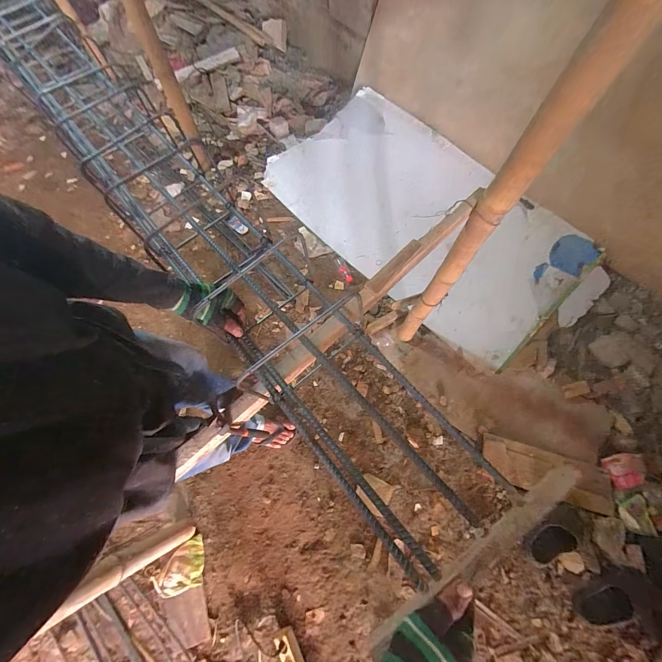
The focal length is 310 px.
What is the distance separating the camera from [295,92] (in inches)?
87.99

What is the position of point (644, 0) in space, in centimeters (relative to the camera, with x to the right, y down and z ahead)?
(32.9, -34.7, 32.1)

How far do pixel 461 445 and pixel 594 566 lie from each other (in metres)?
0.54

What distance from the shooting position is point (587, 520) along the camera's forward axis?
1.12m

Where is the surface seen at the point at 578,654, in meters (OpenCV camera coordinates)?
(0.781, 1.021, 0.966)

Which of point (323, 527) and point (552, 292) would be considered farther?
point (552, 292)

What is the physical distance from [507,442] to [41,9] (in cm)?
233.0

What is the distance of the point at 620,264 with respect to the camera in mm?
1542

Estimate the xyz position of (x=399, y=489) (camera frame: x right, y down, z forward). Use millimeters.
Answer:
(261, 600, 1157)

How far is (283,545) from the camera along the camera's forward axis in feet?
3.58

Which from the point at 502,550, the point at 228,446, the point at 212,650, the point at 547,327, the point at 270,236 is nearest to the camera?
the point at 228,446

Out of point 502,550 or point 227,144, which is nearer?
point 502,550

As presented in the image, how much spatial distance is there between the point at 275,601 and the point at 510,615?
2.543 feet

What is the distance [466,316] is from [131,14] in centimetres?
180.4

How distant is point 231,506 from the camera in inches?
44.47

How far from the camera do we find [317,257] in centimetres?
162.1

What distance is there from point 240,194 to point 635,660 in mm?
2491

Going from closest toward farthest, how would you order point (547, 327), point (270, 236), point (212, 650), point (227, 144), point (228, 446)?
point (228, 446) → point (212, 650) → point (547, 327) → point (270, 236) → point (227, 144)

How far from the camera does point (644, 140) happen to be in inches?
53.59

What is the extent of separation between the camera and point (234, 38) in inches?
82.69

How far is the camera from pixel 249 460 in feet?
3.89

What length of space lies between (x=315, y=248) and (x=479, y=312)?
2.901 ft

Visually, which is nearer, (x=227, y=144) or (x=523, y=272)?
(x=523, y=272)
